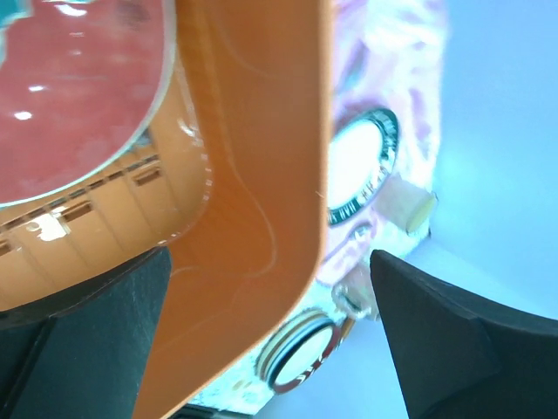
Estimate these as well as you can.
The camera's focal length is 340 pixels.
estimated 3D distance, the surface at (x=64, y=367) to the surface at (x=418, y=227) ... 26.0 inches
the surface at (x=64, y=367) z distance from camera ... 2.9 inches
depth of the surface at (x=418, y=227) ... 25.6 inches
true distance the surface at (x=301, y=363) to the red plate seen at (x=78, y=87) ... 27.6 inches
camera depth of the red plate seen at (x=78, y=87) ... 8.7 inches
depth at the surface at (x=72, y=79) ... 8.6 inches
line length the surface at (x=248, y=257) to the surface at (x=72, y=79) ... 7.6 inches
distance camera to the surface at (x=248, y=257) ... 12.4 inches
